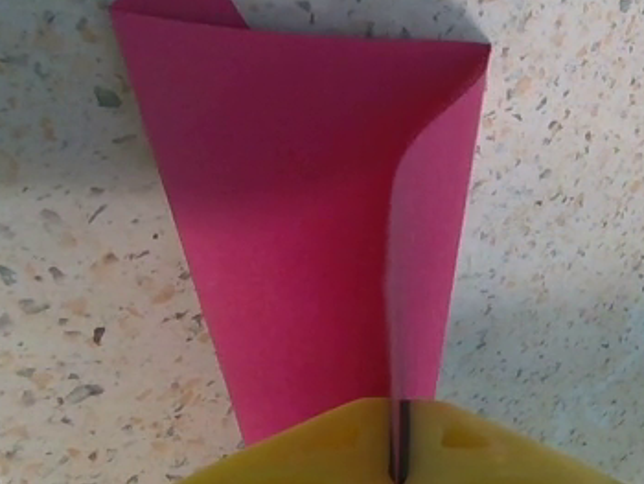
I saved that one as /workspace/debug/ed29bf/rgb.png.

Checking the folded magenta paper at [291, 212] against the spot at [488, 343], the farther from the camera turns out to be the spot at [488, 343].
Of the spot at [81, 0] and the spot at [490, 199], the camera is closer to the spot at [81, 0].
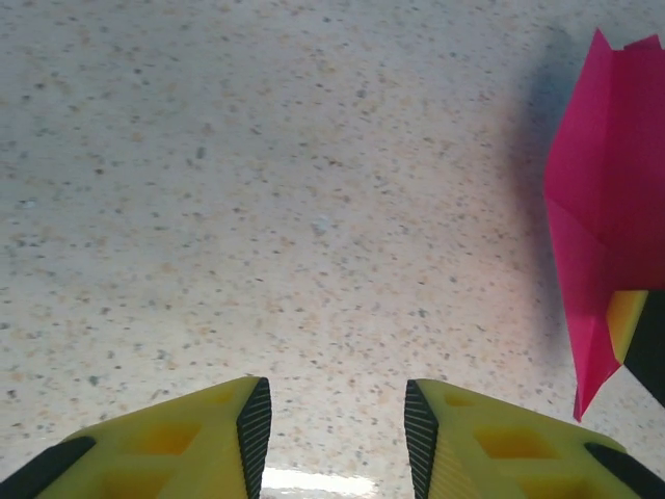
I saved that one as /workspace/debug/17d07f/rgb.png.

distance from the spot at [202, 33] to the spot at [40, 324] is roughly 0.141 m
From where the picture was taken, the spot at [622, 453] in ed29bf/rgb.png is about 0.290 m away.
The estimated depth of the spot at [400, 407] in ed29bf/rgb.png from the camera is 0.084 m.
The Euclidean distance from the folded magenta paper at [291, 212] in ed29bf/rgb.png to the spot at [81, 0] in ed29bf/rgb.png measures 0.049 m.
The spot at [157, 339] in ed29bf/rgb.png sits 0.134 m from the camera.
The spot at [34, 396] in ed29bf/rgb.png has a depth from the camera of 0.126 m.
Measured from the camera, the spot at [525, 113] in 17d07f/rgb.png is 0.241 m away.
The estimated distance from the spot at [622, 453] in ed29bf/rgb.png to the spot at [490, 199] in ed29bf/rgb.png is 0.180 m.
